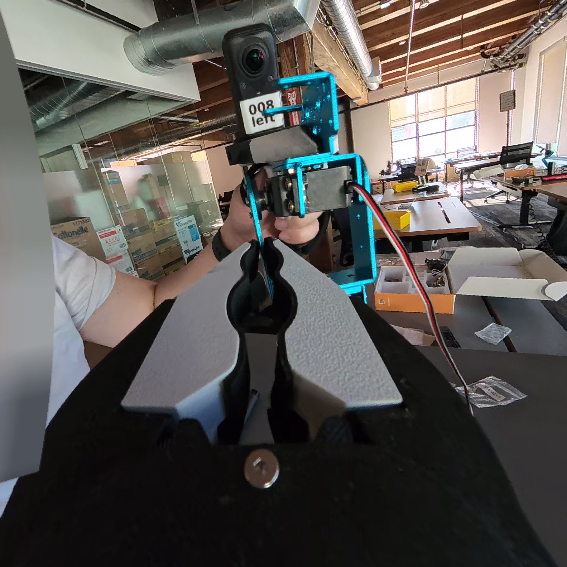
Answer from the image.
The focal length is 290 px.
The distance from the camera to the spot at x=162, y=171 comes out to 3097 mm.
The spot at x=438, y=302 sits 1174 mm from the camera.
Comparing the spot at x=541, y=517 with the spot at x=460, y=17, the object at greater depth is the spot at x=460, y=17.
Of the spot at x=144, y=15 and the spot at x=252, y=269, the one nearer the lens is the spot at x=252, y=269.
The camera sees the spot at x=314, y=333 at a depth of 84 mm.
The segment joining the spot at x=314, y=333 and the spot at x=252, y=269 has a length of 52 mm.
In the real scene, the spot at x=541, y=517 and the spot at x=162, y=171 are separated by 3560 mm, point to point.
